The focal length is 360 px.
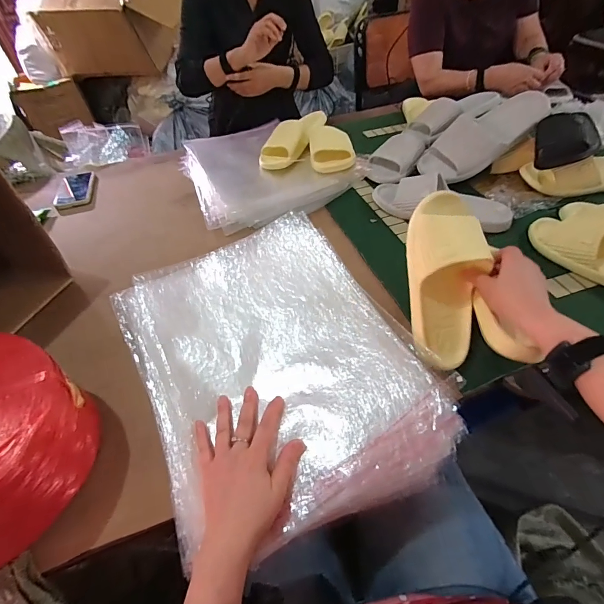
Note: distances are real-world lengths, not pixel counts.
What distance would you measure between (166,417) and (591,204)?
2.829 feet

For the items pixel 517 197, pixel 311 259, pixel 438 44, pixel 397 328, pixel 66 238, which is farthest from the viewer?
pixel 438 44

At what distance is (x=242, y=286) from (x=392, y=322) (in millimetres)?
240

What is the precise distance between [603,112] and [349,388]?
120.7cm

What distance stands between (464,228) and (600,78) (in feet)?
4.483

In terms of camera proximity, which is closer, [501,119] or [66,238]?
[66,238]

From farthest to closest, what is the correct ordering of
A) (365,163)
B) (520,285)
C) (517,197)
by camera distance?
(365,163)
(517,197)
(520,285)

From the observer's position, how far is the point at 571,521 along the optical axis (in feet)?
3.086

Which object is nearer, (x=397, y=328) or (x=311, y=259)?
(x=397, y=328)

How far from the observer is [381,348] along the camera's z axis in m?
0.492

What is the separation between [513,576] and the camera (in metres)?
0.457

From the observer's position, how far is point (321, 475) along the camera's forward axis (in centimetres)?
41.1

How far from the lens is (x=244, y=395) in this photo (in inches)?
18.90

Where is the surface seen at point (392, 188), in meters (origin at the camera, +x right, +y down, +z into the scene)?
(0.197, -0.249, 0.793)

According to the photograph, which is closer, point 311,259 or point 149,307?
point 149,307

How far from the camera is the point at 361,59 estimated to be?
5.925 ft

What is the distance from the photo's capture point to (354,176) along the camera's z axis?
0.861m

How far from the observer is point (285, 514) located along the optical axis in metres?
0.396

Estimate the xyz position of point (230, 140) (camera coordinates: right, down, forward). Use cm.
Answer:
(-21.1, -47.7, 107.3)

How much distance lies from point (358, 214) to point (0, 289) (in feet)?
2.666

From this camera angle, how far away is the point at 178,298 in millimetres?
558

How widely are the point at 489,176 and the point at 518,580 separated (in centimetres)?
78.2

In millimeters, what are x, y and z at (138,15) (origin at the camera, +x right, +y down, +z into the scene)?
(-993, -1735, 2203)
